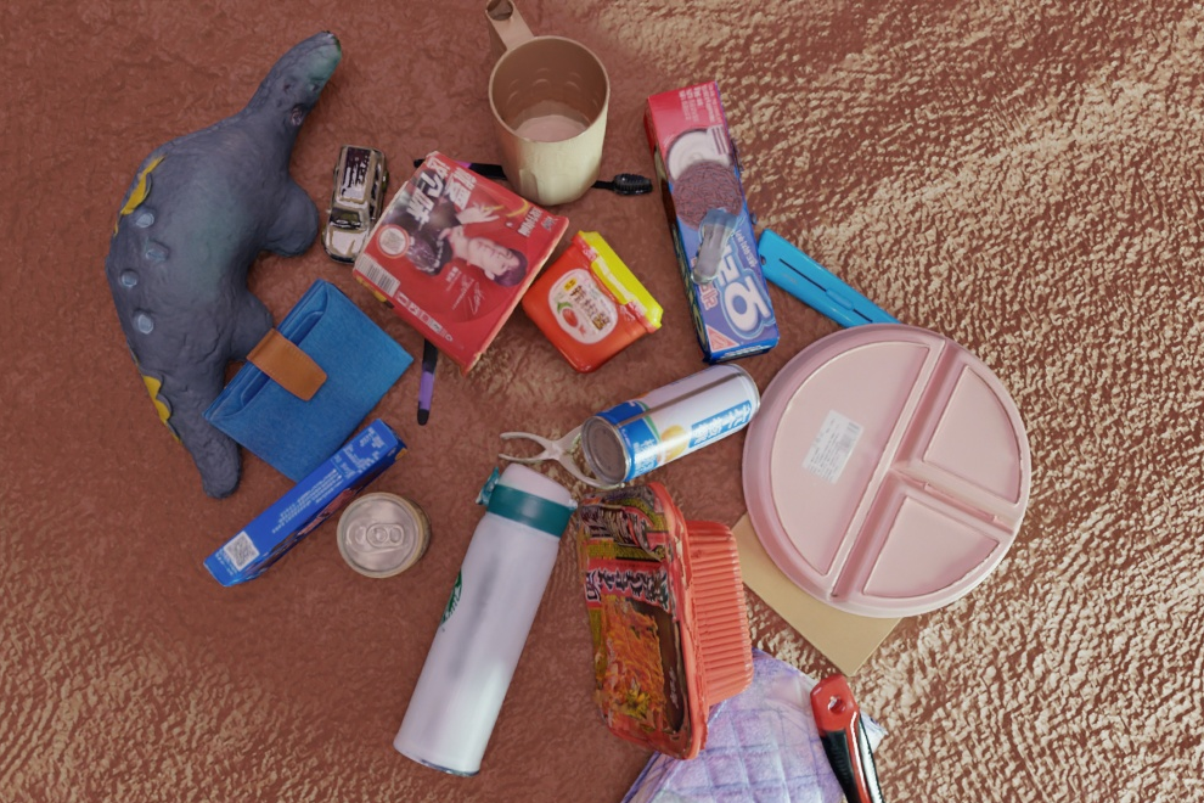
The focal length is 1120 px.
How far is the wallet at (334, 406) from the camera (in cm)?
82.0
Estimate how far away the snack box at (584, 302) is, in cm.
84.2
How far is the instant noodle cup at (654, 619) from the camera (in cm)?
79.3
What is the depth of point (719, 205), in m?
0.830
